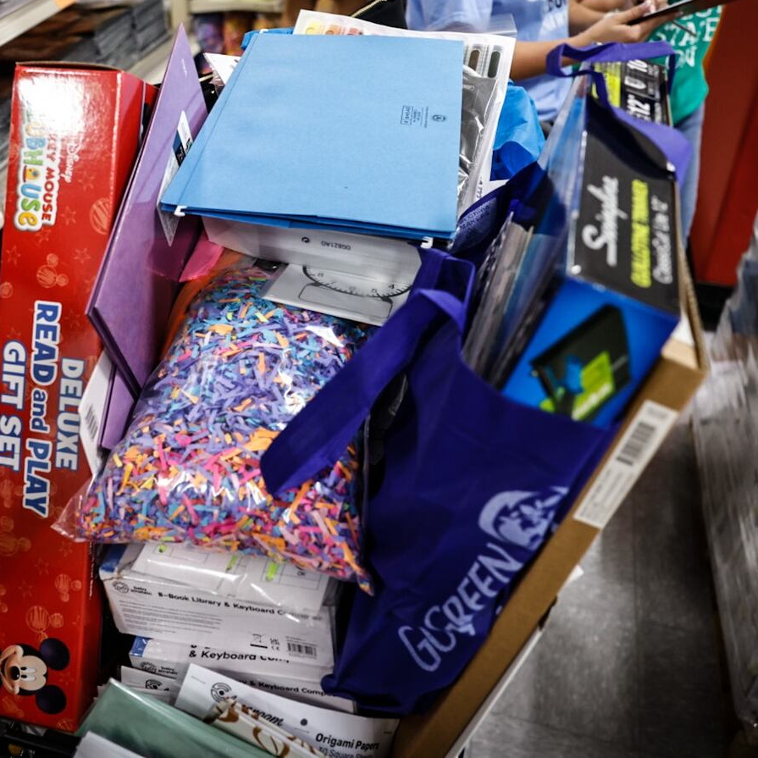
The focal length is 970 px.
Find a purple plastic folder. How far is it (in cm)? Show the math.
Position in the image: (148, 243)
Opposite edges: (107, 446), (185, 31)
Size in pixels = √((185 − 107)² + (446 − 31)²) = 422 px
Real size ≈ 30.7 cm
Distance from the camera = focal length × real size / size in pixels = 970 × 30.7 / 422 = 70.6 cm
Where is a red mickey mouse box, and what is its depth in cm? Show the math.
Position in the image: (51, 385)
Opposite edges: (29, 722), (73, 65)
Size in pixels = √((73 − 29)² + (722 − 65)²) = 658 px
Real size ≈ 45.0 cm
Distance from the camera = focal length × real size / size in pixels = 970 × 45.0 / 658 = 66.3 cm
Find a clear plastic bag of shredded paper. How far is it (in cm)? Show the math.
Position in the image: (231, 434)
Opposite edges: (198, 545), (272, 272)
Size in pixels = √((272 − 198)² + (545 − 272)²) = 283 px
Real size ≈ 19.1 cm
Distance from the camera = focal length × real size / size in pixels = 970 × 19.1 / 283 = 65.5 cm
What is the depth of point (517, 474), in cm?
53.0
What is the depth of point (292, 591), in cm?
65.0
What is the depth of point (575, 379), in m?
0.503
